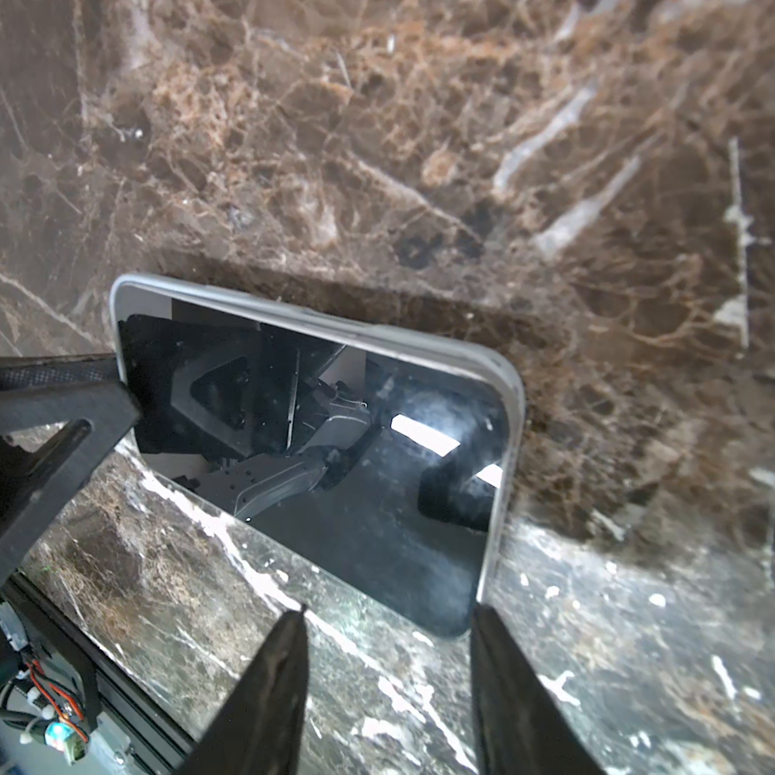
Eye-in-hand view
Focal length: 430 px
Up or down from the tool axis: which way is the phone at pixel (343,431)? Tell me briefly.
Shift up.
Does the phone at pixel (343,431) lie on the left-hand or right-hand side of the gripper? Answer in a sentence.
Measured against the claw, the phone at pixel (343,431) lies left.
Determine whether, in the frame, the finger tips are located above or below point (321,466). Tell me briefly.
The finger tips appear below point (321,466) in the frame.
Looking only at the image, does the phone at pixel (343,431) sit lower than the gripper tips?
No.
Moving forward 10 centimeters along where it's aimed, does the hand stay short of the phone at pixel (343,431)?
No
